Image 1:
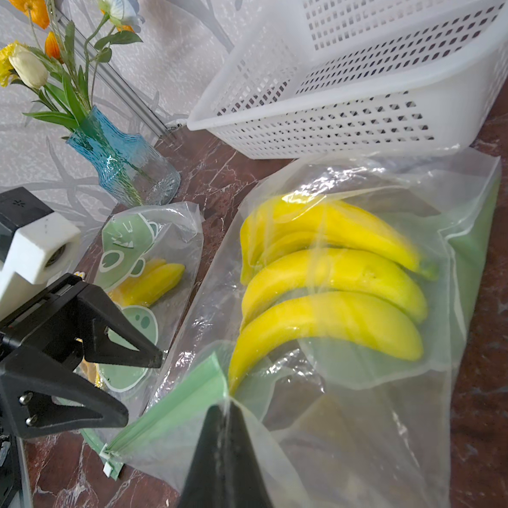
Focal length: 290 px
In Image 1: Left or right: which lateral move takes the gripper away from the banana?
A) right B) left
B
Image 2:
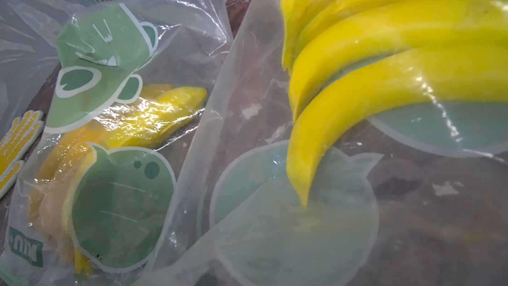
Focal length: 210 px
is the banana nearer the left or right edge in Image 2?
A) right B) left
A
